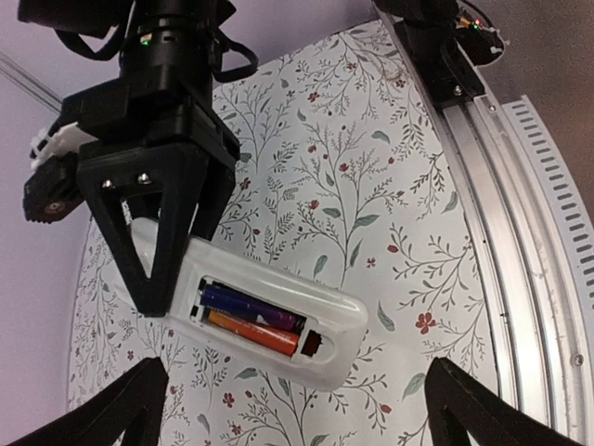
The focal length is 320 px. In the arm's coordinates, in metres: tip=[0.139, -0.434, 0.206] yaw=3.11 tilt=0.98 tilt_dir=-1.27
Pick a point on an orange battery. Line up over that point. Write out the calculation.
Orange battery: pixel (281, 341)
Going straight down, the gripper lands at: (338, 377)
Error right in the picture ~ -0.022 m
Error up in the picture ~ 0.016 m
Picture right, in the arm's axes = (cos(yaw), sin(yaw)) = (cos(3.11), sin(3.11)) = (-1.000, 0.032)
Picture up, in the arm's axes = (-sin(yaw), cos(yaw)) = (-0.032, -1.000)
Move = error right * picture right + error up * picture up = -0.022 * (-1.000, 0.032) + 0.016 * (-0.032, -1.000) = (0.021, -0.017) m
New position = tip + move = (0.139, -0.434) + (0.021, -0.017) = (0.160, -0.451) m
Length of the move = sqrt(0.021**2 + (-0.017)**2) = 0.027 m
Lined up before the move (within 0.02 m)? 0.027 >= 0.02, so no
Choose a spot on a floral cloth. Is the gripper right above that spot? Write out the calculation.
Floral cloth: pixel (345, 199)
Going straight down, the gripper lands at: (338, 377)
Error right in the picture ~ -0.036 m (measured parallel to the ground, though from here the point appears right of the landing spot)
Error up in the picture ~ 0.183 m
Picture right, in the arm's axes = (cos(yaw), sin(yaw)) = (cos(3.11), sin(3.11)) = (-1.000, 0.032)
Picture up, in the arm's axes = (-sin(yaw), cos(yaw)) = (-0.032, -1.000)
Move = error right * picture right + error up * picture up = -0.036 * (-1.000, 0.032) + 0.183 * (-0.032, -1.000) = (0.030, -0.184) m
New position = tip + move = (0.139, -0.434) + (0.030, -0.184) = (0.169, -0.618) m
Length of the move = sqrt(0.030**2 + (-0.184)**2) = 0.186 m
Lined up (within 0.02 m)? 0.186 >= 0.02, so no
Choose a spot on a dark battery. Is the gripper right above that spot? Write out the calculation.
Dark battery: pixel (219, 297)
Going straight down, the gripper lands at: (338, 377)
Error right in the picture ~ -0.041 m
Error up in the picture ~ 0.034 m
Picture right, in the arm's axes = (cos(yaw), sin(yaw)) = (cos(3.11), sin(3.11)) = (-1.000, 0.032)
Picture up, in the arm's axes = (-sin(yaw), cos(yaw)) = (-0.032, -1.000)
Move = error right * picture right + error up * picture up = -0.041 * (-1.000, 0.032) + 0.034 * (-0.032, -1.000) = (0.040, -0.035) m
New position = tip + move = (0.139, -0.434) + (0.040, -0.035) = (0.179, -0.469) m
Length of the move = sqrt(0.040**2 + (-0.035)**2) = 0.053 m
Lined up (within 0.02 m)? 0.053 >= 0.02, so no
